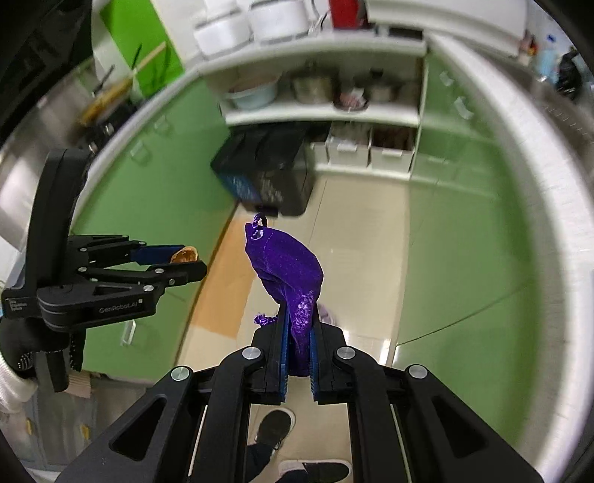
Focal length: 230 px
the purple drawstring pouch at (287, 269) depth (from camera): 10.4 cm
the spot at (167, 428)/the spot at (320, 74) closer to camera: The spot at (167, 428)
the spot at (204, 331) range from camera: 97.3 cm
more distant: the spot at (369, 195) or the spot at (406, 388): The spot at (369, 195)
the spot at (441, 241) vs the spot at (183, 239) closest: The spot at (441, 241)
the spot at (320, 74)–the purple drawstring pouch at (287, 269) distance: 105.0 cm
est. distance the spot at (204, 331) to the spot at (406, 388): 109.8 cm
